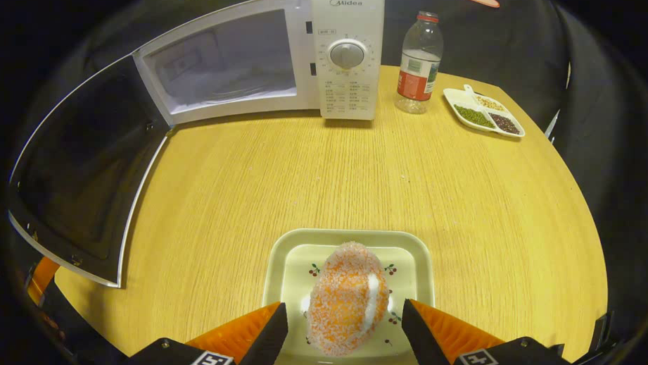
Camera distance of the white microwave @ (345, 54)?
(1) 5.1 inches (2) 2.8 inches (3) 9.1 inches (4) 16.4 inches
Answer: 3
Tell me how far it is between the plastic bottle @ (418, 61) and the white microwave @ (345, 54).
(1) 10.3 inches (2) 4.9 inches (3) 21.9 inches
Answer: 2
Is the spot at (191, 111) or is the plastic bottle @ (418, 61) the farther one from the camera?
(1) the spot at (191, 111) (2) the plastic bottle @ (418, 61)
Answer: 1
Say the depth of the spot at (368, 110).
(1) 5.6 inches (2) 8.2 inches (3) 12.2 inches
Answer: 3
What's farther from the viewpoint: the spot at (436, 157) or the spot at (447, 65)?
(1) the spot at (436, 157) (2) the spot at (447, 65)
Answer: 2
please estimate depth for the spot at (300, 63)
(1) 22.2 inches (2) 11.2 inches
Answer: 2
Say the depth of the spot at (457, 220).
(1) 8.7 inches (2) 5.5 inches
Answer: 1
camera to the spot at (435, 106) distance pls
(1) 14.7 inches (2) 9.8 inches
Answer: 1
